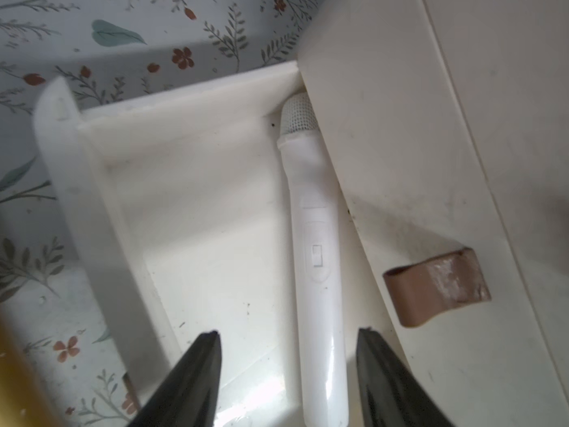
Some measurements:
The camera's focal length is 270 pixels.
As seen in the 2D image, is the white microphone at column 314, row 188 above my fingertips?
Yes.
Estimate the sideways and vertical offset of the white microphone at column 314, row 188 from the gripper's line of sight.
1.9 centimeters right and 0.7 centimeters up, then it's aligned.
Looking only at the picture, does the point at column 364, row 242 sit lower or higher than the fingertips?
The point at column 364, row 242 is higher in the picture.
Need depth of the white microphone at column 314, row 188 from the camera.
18.2 centimeters.
